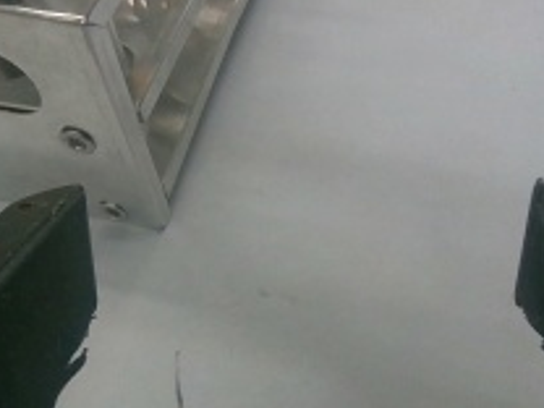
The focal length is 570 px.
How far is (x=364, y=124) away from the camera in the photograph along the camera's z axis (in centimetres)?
18.5

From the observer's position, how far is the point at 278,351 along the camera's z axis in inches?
5.60

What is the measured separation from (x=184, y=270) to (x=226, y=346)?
0.025 metres

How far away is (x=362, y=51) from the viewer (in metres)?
0.204

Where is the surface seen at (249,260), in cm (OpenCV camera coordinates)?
(-0.6, 1.6, 15.8)

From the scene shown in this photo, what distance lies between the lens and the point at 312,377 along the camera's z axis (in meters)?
0.138

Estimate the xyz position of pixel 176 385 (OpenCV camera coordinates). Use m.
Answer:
(-0.024, 0.045, 0.139)

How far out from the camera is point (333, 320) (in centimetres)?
14.6

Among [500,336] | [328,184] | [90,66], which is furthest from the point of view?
[328,184]

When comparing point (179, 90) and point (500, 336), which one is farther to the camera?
point (179, 90)

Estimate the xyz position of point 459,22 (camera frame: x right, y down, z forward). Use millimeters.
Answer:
(68, -66, 210)

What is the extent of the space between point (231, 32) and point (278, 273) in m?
0.090

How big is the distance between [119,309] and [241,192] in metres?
0.049

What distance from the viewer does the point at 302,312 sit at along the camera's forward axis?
0.148 m

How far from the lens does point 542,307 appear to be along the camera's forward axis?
8.9 centimetres

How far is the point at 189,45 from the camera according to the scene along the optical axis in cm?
18.5

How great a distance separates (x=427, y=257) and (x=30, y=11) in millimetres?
113

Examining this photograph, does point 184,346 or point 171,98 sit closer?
point 184,346

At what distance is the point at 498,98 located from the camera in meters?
0.188

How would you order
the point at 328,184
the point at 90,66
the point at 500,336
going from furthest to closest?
the point at 328,184, the point at 500,336, the point at 90,66

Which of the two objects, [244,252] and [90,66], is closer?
[90,66]

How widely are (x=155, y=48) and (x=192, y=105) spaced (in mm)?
28

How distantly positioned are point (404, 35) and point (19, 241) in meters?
0.167
